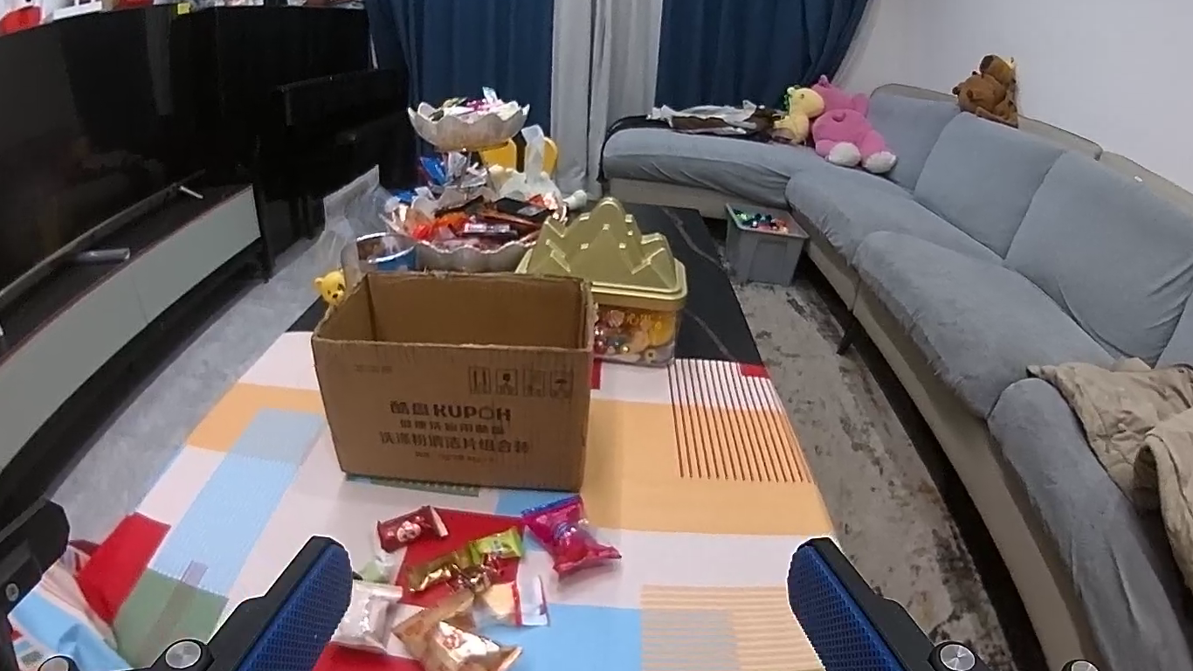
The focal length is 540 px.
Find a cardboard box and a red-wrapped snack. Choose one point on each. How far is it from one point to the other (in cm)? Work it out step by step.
Cardboard box: pixel (463, 380), depth ≈ 41.1 cm
Red-wrapped snack: pixel (560, 526), depth ≈ 41.5 cm
Gap in the image plane ≈ 13.7 cm
Depth gap = 41.5 − 41.1 = 0.4 cm
Distance = √(gap in the image plane² + depth gap²) = √(13.7² + 0.4²) = 13.7 cm
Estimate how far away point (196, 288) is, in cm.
140.1
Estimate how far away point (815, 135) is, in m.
2.21
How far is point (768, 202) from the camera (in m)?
1.94
